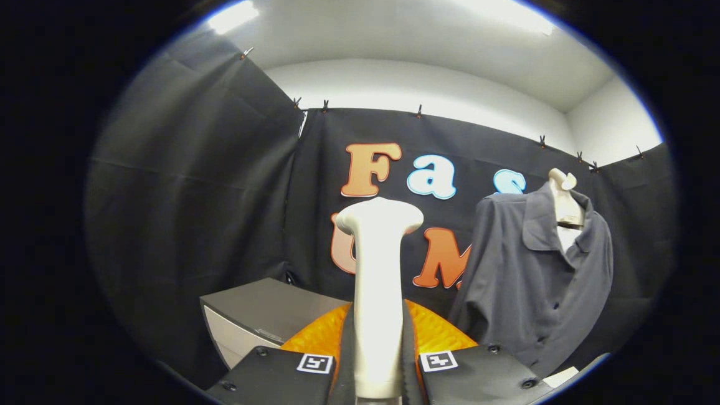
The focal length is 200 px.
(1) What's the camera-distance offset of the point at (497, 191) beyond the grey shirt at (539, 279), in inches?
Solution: about 24.4 inches
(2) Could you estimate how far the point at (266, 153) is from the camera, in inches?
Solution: about 35.8 inches
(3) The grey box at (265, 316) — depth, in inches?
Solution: about 14.7 inches
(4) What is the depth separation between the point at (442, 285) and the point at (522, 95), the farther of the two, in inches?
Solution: about 18.2 inches
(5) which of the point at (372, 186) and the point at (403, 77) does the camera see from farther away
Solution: the point at (403, 77)
